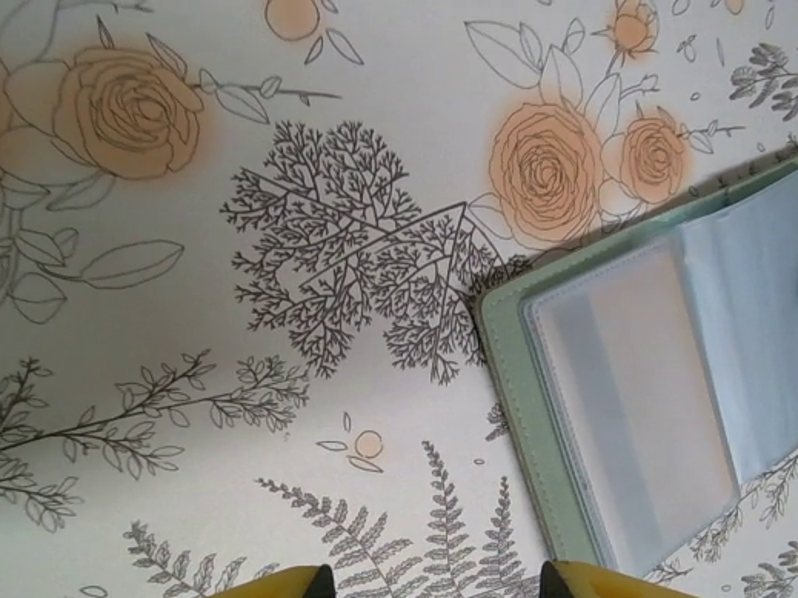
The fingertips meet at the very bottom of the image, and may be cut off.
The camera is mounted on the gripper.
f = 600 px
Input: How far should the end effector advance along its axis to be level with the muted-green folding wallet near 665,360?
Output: 9.7 centimetres
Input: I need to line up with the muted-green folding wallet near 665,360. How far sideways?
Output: 7.1 centimetres to the right
